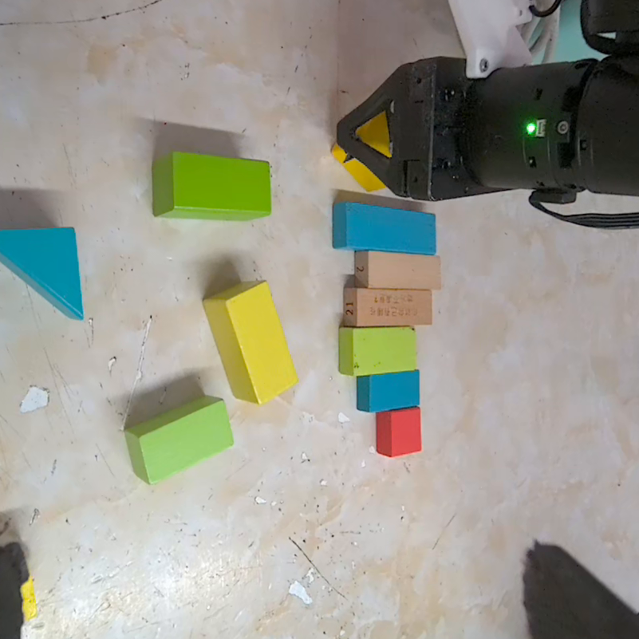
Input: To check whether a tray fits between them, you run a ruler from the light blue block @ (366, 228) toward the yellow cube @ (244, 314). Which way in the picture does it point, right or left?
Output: left
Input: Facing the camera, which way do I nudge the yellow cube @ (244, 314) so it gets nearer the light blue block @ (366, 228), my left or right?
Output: left
